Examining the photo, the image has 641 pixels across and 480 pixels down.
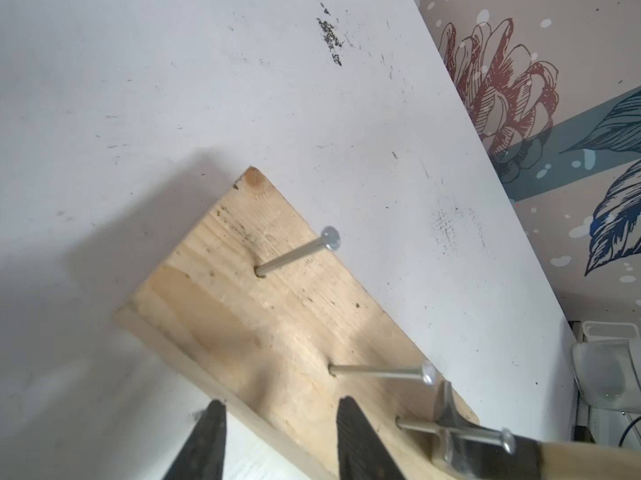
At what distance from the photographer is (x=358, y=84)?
30.8 centimetres

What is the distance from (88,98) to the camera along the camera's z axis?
0.130 metres

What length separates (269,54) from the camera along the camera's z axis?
0.229m

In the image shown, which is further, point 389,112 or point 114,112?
point 389,112

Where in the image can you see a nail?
(453, 431)

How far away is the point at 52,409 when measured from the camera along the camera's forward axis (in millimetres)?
94

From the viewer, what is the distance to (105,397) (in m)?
0.105

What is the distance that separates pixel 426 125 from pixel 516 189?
0.276m

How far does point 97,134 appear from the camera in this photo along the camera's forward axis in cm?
12.8

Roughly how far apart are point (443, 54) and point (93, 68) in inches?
22.91

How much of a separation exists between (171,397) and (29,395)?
0.049 metres

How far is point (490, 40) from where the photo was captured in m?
0.518

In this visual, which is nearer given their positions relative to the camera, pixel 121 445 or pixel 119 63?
pixel 121 445

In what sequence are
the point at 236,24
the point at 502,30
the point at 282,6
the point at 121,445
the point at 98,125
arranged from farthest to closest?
the point at 502,30 → the point at 282,6 → the point at 236,24 → the point at 98,125 → the point at 121,445

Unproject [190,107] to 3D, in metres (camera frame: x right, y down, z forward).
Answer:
(-0.077, -0.073, 0.168)

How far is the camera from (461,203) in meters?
0.391

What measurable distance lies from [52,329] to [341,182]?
0.199m

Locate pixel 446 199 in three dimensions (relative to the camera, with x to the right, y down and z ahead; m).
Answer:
(0.139, -0.043, 0.365)
